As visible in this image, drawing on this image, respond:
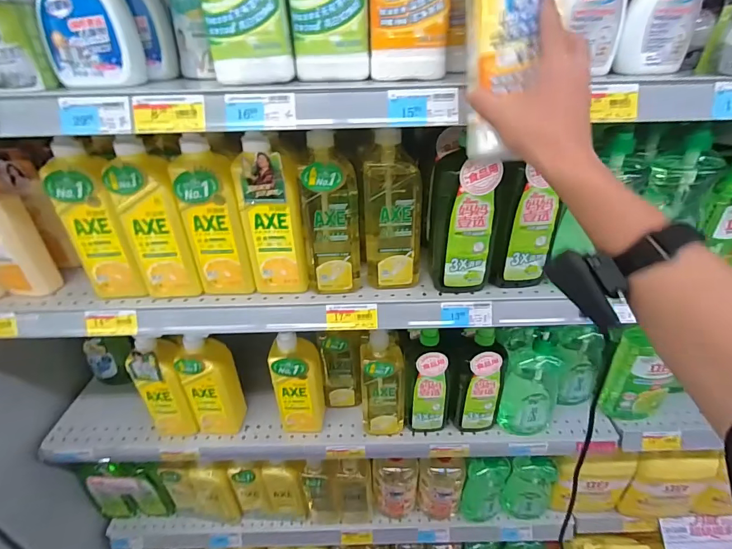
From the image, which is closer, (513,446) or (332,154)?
(332,154)

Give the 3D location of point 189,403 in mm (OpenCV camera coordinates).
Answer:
(-345, 252, 781)

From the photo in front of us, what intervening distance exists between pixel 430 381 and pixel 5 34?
740 millimetres

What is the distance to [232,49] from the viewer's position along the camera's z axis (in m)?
0.440

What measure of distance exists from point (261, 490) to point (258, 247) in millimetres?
643

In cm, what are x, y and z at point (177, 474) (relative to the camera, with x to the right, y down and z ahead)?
(-44.1, 46.8, 93.4)

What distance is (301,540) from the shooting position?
1.036 m

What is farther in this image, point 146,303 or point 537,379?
point 537,379

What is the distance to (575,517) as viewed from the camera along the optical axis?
0.999 m

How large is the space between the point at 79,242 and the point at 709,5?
89.1cm

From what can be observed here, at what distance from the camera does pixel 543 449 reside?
797mm

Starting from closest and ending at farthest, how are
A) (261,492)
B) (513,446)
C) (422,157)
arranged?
(422,157), (513,446), (261,492)

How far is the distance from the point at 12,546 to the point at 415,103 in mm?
1192

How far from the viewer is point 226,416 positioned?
79.7cm

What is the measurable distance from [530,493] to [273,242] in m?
0.853

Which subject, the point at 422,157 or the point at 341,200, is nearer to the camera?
the point at 341,200

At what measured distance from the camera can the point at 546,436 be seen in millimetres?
798

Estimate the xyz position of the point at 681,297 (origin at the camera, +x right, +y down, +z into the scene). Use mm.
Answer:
(229, 16, 286)

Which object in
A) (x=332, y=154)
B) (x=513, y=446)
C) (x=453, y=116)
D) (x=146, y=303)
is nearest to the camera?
(x=453, y=116)

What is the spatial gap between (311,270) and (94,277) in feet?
1.072

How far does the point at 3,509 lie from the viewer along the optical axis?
2.705 feet

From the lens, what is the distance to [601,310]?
1.035ft

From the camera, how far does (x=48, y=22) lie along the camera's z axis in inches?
17.14
